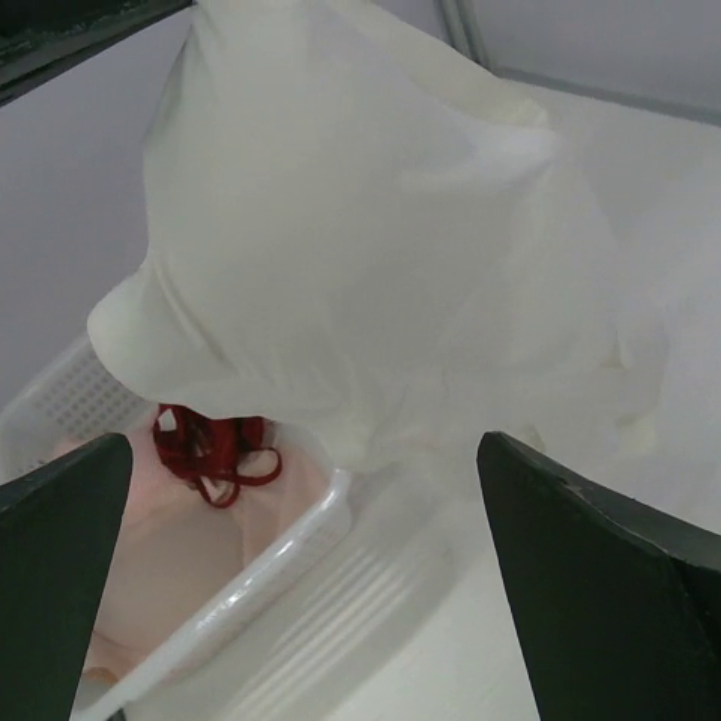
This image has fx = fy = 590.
With col = int(2 * x / width), which index would the bra seen at (220, 442) get, column 0 or column 1? column 0
Cropping away the half of the image without the part of the basket seen at (242, 586), which half would be kept, right or left? left
Is it true that the part of the basket seen at (242, 586) is anywhere but the left half of the image? no
